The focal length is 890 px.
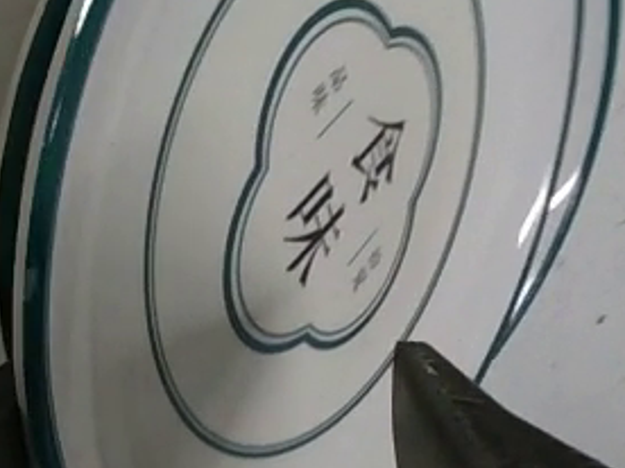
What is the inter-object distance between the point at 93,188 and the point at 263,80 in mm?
44

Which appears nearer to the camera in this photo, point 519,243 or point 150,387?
point 150,387

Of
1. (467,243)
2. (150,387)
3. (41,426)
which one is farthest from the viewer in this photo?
(467,243)

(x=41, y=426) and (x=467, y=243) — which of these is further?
(x=467, y=243)

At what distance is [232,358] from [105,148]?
2.19 inches

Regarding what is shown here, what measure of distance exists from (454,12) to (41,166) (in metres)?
0.107

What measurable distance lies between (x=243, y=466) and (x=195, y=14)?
8.9 centimetres

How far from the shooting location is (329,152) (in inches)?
7.01

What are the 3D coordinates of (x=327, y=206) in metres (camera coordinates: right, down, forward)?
(0.003, -0.005, 0.182)

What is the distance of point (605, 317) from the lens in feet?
1.163

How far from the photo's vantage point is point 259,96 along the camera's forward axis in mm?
159

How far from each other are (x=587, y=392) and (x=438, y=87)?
217mm

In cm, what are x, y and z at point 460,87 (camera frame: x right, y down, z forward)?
(3.3, -3.3, 20.2)

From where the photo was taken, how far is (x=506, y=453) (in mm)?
94

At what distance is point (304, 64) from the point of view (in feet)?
0.541

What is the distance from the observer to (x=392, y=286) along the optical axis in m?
0.208

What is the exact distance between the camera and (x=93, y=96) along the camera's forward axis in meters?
0.121

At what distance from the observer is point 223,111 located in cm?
15.3

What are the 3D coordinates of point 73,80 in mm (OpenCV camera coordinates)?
(-32, -20, 116)

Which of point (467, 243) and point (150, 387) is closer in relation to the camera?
point (150, 387)

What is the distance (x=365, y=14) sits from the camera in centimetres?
17.2

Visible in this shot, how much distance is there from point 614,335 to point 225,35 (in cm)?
26.9

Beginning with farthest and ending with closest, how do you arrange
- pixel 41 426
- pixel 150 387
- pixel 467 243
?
pixel 467 243 → pixel 150 387 → pixel 41 426
